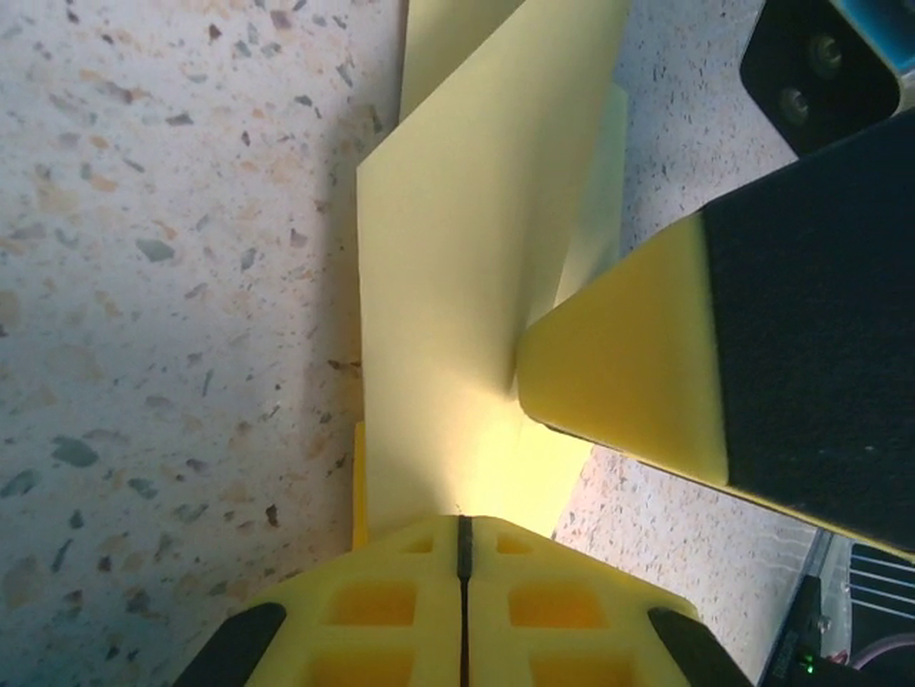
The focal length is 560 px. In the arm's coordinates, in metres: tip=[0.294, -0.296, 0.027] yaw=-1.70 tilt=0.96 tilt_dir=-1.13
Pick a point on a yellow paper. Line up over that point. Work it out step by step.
Yellow paper: pixel (475, 193)
Where the gripper would land: (394, 524)
Error right in the picture ≈ 0.014 m
Error up in the picture ≈ 0.063 m
Picture right, in the arm's axes = (cos(yaw), sin(yaw)) = (cos(-1.70), sin(-1.70)) = (-0.129, -0.992)
Picture up, in the arm's axes = (-sin(yaw), cos(yaw)) = (0.992, -0.129)
Move = error right × picture right + error up × picture up = 0.014 × (-0.129, -0.992) + 0.063 × (0.992, -0.129) = (0.061, -0.022) m
Goal = tip + move = (0.294, -0.296) + (0.061, -0.022) = (0.355, -0.318) m
Length of the move = √(0.061² + (-0.022)²) = 0.065 m
Already lined up (within 0.02 m)? 0.065 ≥ 0.02, so no
